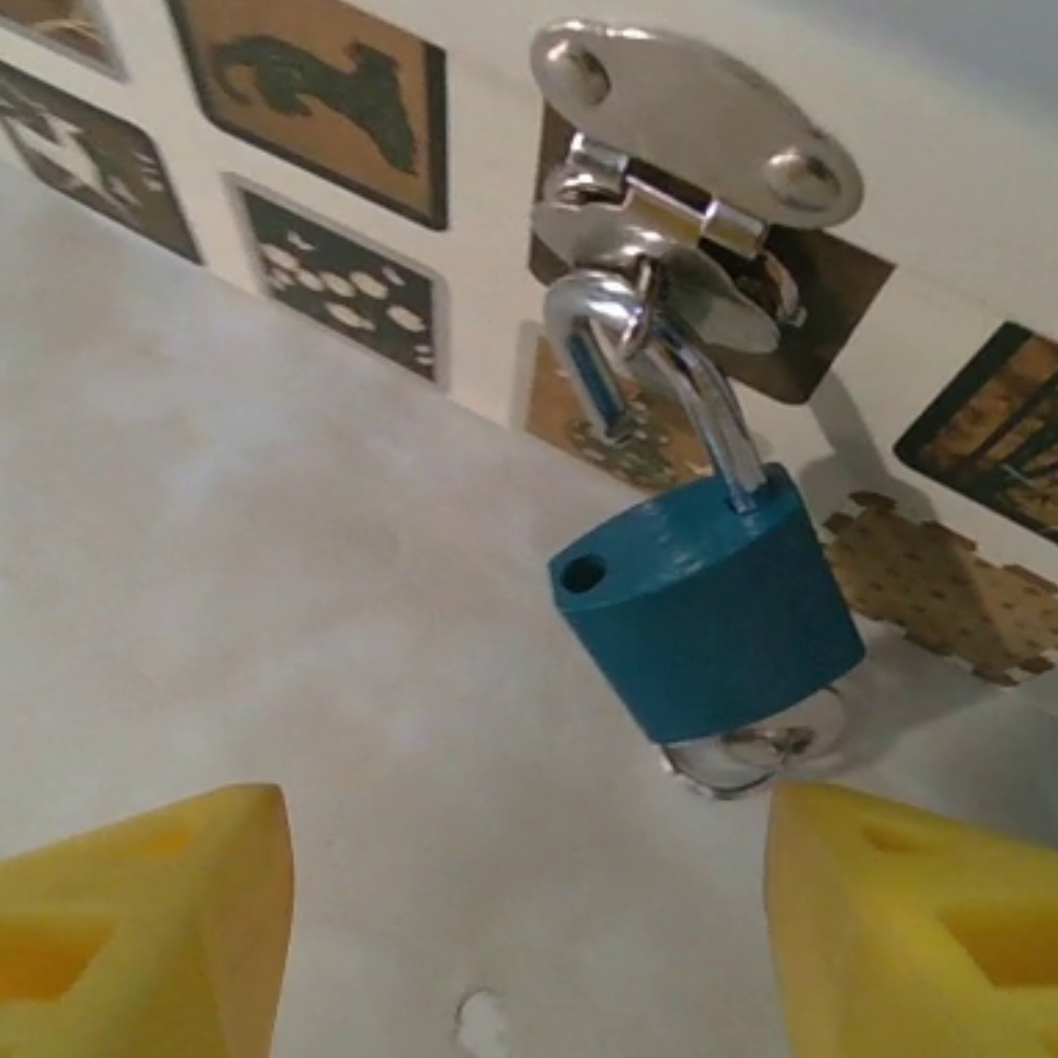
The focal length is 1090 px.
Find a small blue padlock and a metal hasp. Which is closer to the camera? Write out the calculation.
Small blue padlock: pixel (710, 605), depth ~ 9.9 cm
Metal hasp: pixel (704, 123), depth ~ 6.8 cm
Comparison: 6.8 < 9.9
Closer: metal hasp
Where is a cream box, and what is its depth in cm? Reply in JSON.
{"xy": [491, 15], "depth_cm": 7.1}
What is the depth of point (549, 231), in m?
0.092
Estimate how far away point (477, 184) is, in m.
0.097
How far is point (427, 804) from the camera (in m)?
0.121
